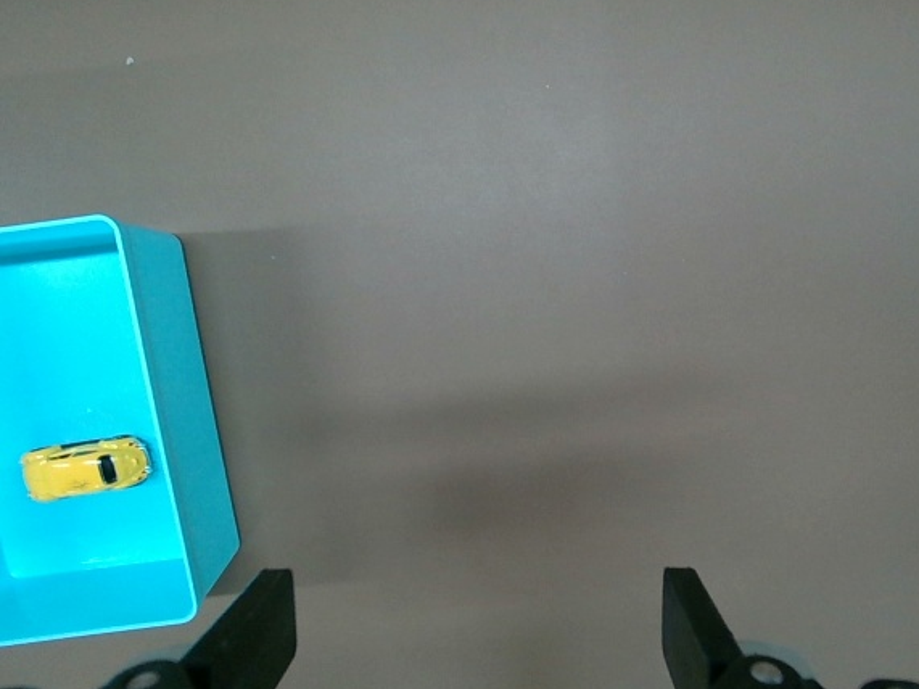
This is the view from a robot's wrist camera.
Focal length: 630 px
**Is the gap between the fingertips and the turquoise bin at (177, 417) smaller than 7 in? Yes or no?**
no

